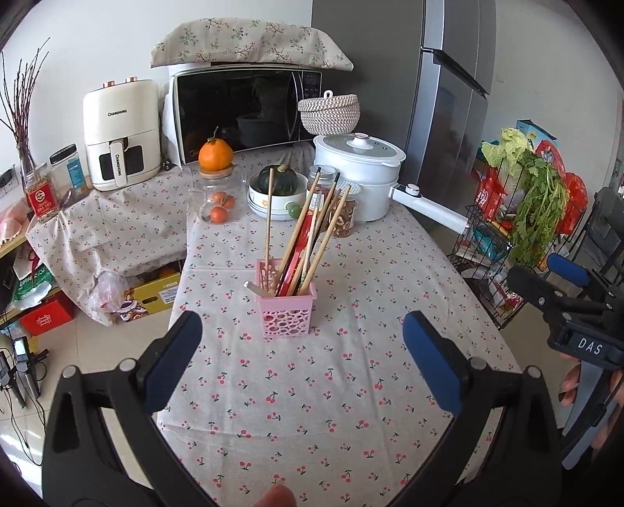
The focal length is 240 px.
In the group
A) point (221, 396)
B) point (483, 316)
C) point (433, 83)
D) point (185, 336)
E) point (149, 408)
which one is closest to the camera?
point (149, 408)

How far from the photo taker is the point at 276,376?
0.975 ft

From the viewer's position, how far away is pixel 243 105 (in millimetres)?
560

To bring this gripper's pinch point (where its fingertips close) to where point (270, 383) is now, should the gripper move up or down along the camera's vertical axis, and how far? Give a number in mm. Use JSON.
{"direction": "down", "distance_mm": 154}

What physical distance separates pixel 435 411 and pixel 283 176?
1.843ft

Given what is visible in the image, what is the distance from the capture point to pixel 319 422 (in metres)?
0.245

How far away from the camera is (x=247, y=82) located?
20.47 inches

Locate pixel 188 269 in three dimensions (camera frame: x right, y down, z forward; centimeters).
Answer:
(-22.4, 4.7, 43.9)

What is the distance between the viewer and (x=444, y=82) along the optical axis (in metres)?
0.513

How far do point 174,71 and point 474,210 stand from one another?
0.886 meters

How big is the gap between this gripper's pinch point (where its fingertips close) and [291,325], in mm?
223

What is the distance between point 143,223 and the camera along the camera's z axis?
22.81 inches

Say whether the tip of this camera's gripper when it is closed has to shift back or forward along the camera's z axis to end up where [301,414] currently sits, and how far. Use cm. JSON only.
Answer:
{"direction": "forward", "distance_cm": 12.3}

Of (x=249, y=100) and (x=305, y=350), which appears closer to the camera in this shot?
(x=305, y=350)

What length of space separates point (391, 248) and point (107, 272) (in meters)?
0.761

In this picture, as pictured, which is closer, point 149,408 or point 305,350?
point 149,408

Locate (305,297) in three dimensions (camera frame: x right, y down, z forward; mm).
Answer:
(5, 64, 291)

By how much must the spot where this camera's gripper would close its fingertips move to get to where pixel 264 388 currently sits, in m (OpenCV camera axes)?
(-0.050, 0.159, 0.151)

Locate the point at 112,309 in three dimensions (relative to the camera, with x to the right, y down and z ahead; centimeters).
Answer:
(-53.0, 17.9, 50.1)

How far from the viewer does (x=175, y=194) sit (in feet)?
2.028

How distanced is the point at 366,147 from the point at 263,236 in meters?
0.327

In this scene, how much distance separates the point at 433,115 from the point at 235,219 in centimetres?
65.6

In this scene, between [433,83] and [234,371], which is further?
[433,83]

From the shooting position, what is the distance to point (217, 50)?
0.398 m

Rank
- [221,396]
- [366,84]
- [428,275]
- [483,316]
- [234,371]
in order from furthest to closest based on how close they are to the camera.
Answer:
[366,84] → [428,275] → [483,316] → [234,371] → [221,396]

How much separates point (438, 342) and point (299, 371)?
0.274m

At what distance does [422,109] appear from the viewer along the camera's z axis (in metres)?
0.583
